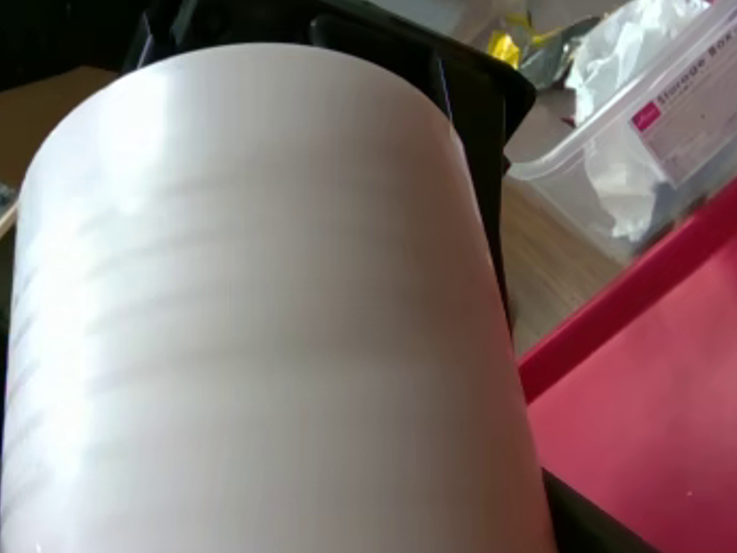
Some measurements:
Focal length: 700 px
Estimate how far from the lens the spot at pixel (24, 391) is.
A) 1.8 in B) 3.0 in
B
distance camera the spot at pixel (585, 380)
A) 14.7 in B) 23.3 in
A
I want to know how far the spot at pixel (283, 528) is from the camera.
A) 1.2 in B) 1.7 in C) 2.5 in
C
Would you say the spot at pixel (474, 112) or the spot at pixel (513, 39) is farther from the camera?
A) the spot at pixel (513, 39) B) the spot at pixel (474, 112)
A
